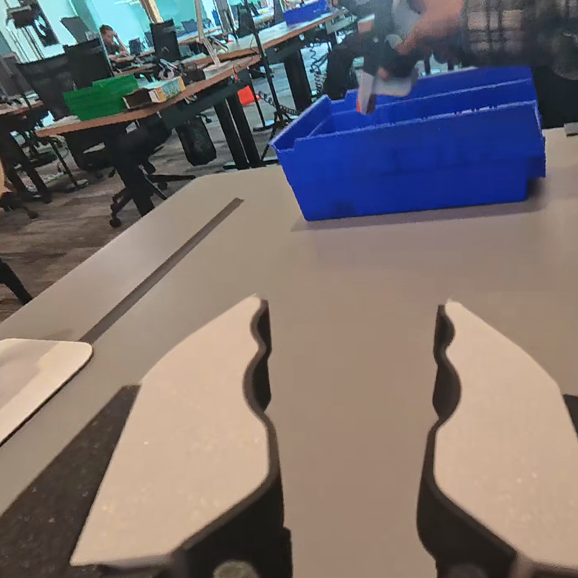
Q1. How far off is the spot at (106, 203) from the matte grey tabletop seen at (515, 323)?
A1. Approximately 401.5 centimeters

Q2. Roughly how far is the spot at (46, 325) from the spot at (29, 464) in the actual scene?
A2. Approximately 22.7 centimeters

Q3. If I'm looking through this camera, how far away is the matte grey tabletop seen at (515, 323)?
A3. Approximately 31.3 centimeters

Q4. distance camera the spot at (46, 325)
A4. Approximately 54.9 centimeters

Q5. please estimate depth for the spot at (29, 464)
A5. Approximately 35.3 centimeters

